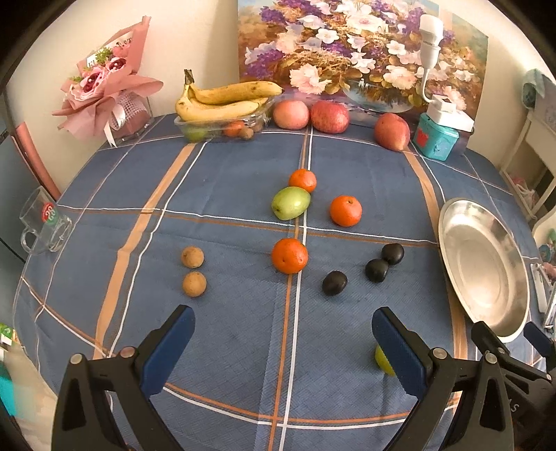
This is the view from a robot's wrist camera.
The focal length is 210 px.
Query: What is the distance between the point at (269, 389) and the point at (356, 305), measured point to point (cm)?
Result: 11.9
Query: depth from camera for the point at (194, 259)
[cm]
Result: 21.7
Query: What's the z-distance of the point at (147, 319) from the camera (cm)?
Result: 19.2
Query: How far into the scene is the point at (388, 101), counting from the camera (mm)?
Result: 350
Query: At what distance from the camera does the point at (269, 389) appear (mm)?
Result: 159
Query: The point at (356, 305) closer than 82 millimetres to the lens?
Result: No.
